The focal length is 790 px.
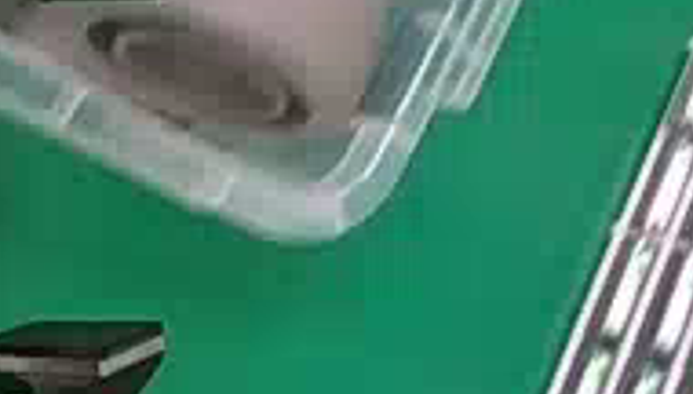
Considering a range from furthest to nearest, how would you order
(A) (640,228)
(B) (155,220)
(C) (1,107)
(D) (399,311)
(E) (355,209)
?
(A) (640,228) > (D) (399,311) > (B) (155,220) > (E) (355,209) > (C) (1,107)

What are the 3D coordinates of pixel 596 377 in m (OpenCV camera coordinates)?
(0.169, 0.123, 0.517)

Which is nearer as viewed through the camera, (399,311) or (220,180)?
(220,180)

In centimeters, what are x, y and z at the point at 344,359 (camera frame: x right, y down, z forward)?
(0.1, 9.1, 45.5)

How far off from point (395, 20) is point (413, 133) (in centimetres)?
5.2

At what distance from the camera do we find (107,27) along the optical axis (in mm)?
255

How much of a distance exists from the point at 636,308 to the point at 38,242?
363 mm

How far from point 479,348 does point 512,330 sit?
3.0 cm

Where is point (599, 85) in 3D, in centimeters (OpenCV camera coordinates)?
(17.8, -7.8, 53.1)

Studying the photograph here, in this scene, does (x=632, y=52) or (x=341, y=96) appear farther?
(x=632, y=52)

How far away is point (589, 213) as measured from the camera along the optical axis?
546mm

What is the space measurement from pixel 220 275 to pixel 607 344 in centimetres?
26.9

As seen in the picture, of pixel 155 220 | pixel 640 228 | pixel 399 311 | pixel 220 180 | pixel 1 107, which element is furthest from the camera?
pixel 640 228

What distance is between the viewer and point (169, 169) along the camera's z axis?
0.237 metres

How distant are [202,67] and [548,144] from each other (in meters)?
0.311

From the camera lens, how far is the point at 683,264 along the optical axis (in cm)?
50.0

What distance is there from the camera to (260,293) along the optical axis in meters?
0.420

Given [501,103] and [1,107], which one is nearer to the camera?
[1,107]

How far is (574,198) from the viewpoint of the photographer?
1.759 ft

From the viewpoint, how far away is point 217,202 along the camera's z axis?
24.6 centimetres

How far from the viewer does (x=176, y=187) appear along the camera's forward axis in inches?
9.45

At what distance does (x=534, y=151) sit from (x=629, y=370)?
0.158 m

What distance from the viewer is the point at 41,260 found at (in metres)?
0.364
